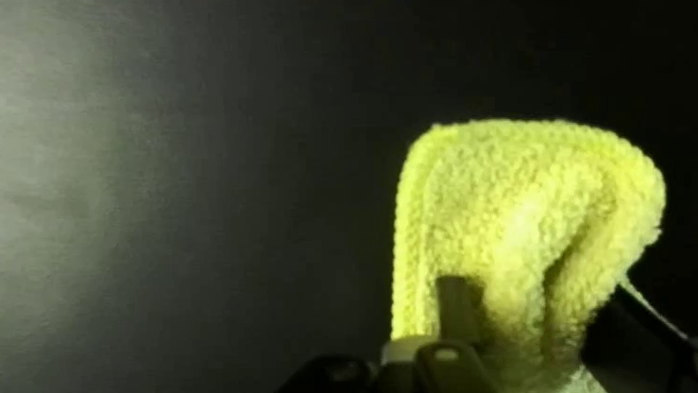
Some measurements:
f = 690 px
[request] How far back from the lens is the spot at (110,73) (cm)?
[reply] 17.4 cm
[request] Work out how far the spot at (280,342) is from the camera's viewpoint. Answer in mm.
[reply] 181 mm
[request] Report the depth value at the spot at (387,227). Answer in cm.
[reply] 17.1 cm
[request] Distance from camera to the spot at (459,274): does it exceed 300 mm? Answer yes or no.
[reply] no
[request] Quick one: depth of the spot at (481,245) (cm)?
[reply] 15.6 cm
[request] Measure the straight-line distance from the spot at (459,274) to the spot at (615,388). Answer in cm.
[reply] 4.2 cm
